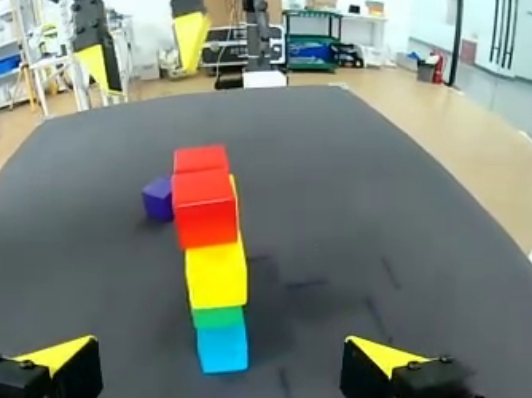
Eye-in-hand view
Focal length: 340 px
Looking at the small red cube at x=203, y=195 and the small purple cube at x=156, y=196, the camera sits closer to the small red cube.
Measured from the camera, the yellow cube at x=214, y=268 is 17 cm away.
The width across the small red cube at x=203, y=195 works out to 3 cm.
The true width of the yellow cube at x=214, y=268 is 3 cm.
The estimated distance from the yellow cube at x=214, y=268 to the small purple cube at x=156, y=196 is 18 cm.
